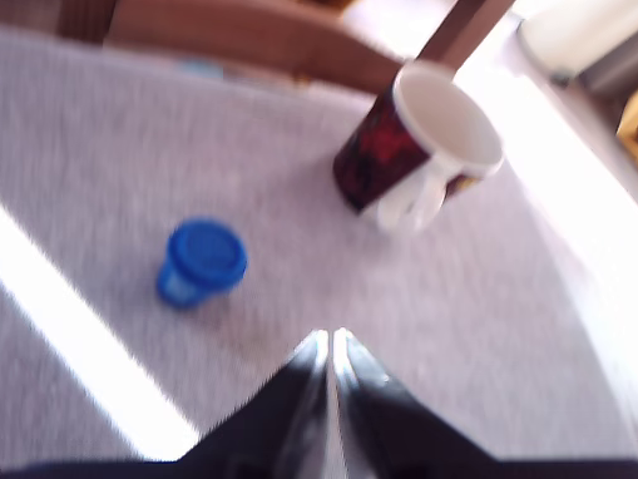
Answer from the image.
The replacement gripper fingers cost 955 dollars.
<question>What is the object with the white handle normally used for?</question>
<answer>It is normally used for drinking hot drinks such as coffee or tea.</answer>
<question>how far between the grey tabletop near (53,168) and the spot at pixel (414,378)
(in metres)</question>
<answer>0.223</answer>
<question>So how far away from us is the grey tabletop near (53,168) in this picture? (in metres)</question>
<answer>0.271</answer>
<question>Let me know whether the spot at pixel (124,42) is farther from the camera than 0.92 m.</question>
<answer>No</answer>
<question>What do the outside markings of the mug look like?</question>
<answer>The mug has a mottled dark red and black design on its outside.</answer>
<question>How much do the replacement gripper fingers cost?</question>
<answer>The replacement gripper fingers cost 955 dollars.</answer>
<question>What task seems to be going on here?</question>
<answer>The gripper seems to be approaching objects on a table, perhaps to pick one up.</answer>
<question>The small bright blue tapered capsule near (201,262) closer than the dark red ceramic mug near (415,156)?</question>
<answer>Yes</answer>
